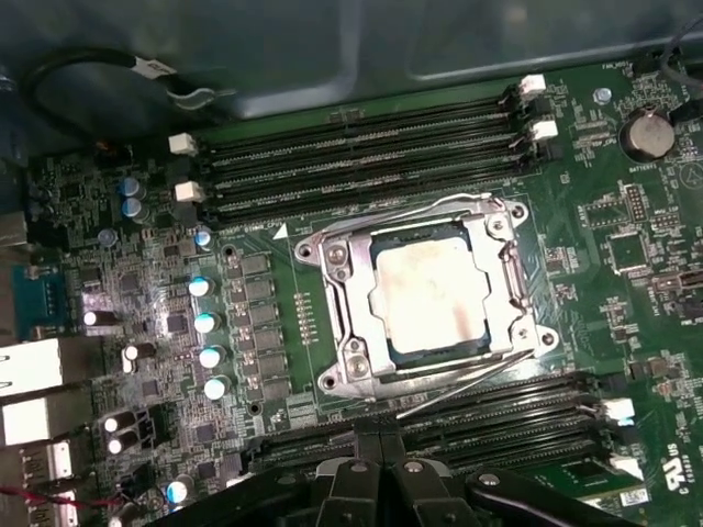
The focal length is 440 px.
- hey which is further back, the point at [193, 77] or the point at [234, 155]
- the point at [234, 155]
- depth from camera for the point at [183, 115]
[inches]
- 7.2 inches
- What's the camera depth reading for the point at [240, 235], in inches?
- 7.3 inches
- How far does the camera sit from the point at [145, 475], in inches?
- 6.7 inches
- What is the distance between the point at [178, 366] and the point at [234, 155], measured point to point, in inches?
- 3.6 inches
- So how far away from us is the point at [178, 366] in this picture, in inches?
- 7.1 inches
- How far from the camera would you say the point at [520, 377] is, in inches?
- 7.1 inches
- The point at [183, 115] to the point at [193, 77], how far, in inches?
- 0.9 inches
